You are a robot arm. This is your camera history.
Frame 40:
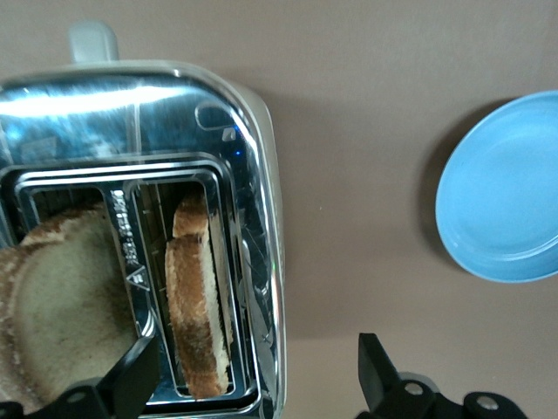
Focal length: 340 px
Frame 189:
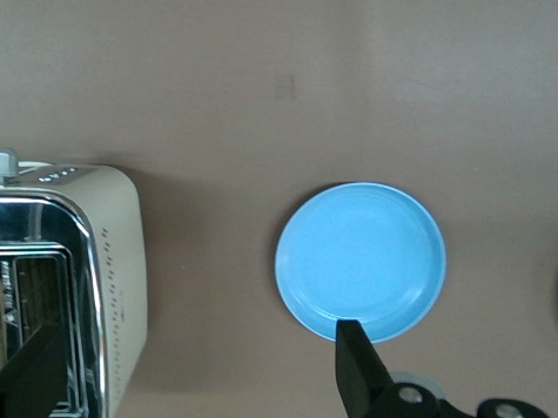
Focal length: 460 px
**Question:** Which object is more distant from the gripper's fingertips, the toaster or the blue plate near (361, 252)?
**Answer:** the blue plate

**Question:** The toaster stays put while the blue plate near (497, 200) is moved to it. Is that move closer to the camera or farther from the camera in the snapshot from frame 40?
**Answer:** closer

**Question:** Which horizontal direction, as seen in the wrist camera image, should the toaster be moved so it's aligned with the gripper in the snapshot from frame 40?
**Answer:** right

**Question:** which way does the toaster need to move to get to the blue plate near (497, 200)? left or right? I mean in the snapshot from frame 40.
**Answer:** right

